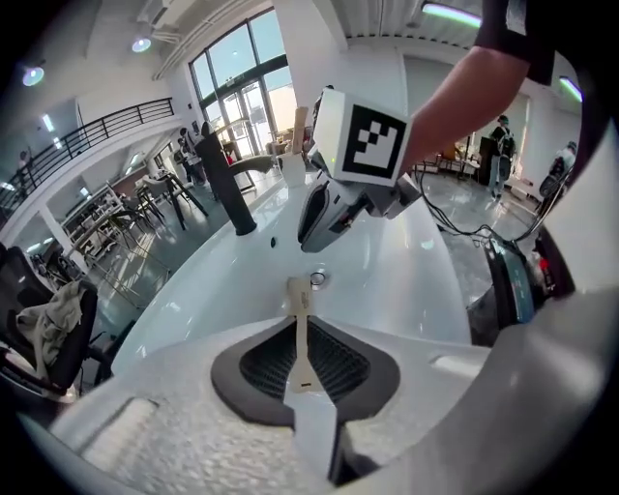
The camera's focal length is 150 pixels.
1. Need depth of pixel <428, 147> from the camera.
Around 11.4 cm.
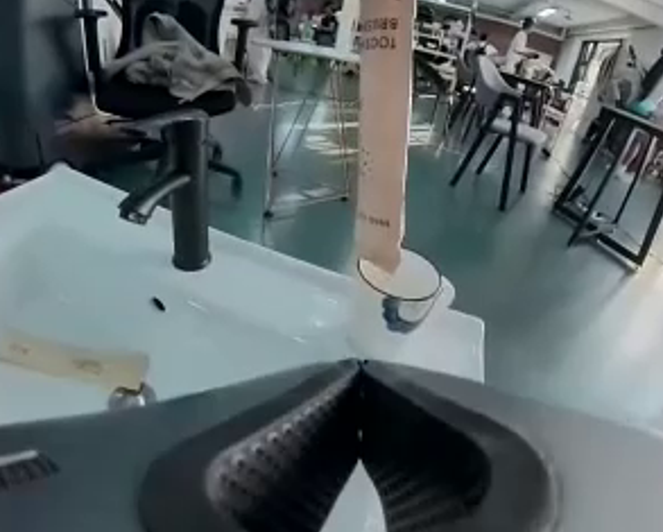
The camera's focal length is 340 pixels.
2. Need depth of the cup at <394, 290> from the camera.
Around 27.9 cm.
